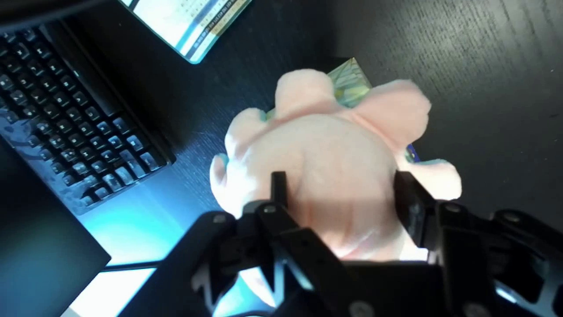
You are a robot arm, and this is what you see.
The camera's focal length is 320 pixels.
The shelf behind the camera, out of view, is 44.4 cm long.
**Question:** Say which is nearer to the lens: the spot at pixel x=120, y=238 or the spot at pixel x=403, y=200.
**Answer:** spot at pixel x=403, y=200

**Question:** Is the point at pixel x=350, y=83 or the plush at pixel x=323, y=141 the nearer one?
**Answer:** plush

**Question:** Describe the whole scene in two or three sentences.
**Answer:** A black gripper reaches over a soft, pale pink plush toy on a dark wood-grain table. A black keyboard lies at the left, and part of a flat printed item shows at the top. Bright bluish light reflects off the surface at the lower left.

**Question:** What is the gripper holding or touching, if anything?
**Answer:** A pink plush toy

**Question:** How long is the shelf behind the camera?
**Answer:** 44.4 cm

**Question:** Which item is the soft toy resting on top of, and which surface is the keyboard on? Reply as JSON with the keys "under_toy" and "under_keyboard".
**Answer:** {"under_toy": "a colourful item, mostly hidden", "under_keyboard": "dark table"}

